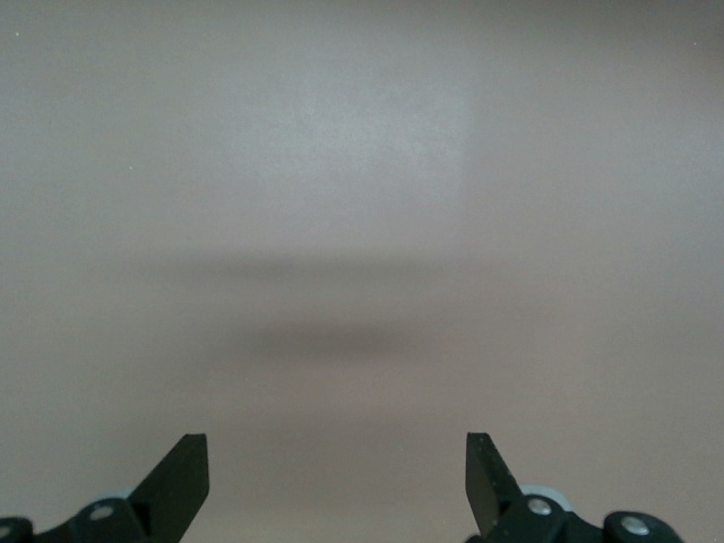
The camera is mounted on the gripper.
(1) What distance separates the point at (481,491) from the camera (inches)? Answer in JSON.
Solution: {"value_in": 5.1}
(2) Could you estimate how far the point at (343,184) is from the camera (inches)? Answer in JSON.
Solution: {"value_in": 20.4}
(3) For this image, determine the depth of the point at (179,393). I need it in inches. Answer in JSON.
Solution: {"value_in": 21.8}
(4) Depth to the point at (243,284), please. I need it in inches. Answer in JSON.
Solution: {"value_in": 21.0}
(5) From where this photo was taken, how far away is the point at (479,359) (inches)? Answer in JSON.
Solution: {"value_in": 22.5}
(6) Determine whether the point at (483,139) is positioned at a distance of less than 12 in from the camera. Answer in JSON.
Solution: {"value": false}
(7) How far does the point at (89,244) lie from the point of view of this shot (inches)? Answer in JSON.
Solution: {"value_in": 20.2}
